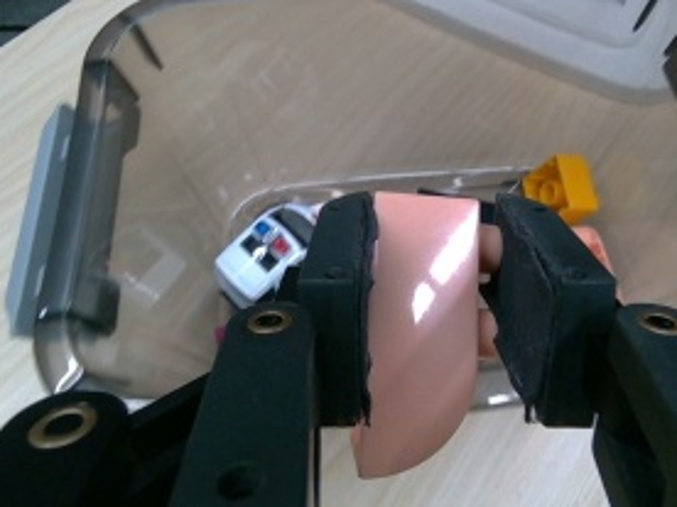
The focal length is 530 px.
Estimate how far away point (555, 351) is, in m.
0.078
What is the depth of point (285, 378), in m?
0.061
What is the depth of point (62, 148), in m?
0.198
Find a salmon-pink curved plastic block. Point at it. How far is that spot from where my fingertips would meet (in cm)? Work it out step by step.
Where the fingertips would meet: pixel (432, 248), depth: about 11.4 cm
Salmon-pink curved plastic block: pixel (425, 263), depth: about 10.2 cm
Ahead = object depth - fingertip depth = 10.2 - 11.4 = -1.2 cm
Right of the fingertips: about -0.2 cm
Down from the fingertips: about 0.2 cm
Total distance = sqrt(ahead^2 + right^2 + down^2) = sqrt((-1.2)^2 + (-0.2)^2 + 0.2^2) = 1.2 cm
